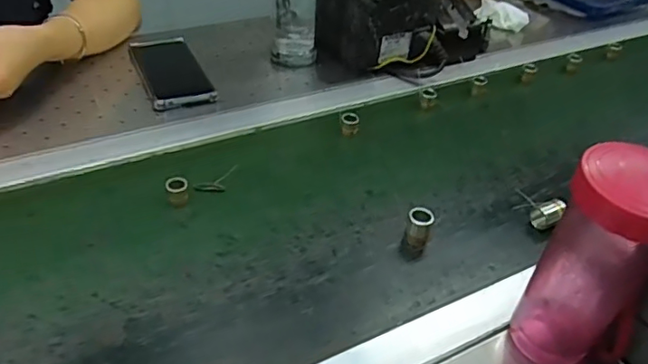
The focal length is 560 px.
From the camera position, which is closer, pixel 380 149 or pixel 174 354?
pixel 174 354

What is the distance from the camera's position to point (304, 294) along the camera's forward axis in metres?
0.465

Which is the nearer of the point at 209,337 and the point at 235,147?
the point at 209,337

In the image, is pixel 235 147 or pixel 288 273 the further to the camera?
pixel 235 147

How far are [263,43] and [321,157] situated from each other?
0.291 m

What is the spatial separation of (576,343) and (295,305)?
0.215 metres

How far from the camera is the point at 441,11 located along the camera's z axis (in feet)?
2.716

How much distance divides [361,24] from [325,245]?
34.5 cm

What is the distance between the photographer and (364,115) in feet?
2.262

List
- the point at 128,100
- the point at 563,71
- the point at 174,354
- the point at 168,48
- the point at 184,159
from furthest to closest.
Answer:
the point at 563,71 → the point at 168,48 → the point at 128,100 → the point at 184,159 → the point at 174,354

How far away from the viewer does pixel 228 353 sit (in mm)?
415

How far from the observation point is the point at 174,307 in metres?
0.444

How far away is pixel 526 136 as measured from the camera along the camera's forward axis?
0.695 metres

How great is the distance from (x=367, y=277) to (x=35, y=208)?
30.5cm

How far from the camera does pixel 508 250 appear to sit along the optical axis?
532 mm

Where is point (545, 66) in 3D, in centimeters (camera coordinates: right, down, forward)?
(33.8, -17.6, 85.9)

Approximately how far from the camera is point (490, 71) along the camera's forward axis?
0.789 meters

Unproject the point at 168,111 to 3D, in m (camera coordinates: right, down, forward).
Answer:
(-0.180, -0.081, 0.651)

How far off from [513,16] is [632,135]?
30.5 cm

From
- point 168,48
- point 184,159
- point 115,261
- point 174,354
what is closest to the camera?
point 174,354

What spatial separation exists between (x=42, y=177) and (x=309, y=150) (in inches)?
10.70

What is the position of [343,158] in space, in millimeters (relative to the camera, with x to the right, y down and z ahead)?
(22, -27, 623)

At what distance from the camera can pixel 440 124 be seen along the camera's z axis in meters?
0.694
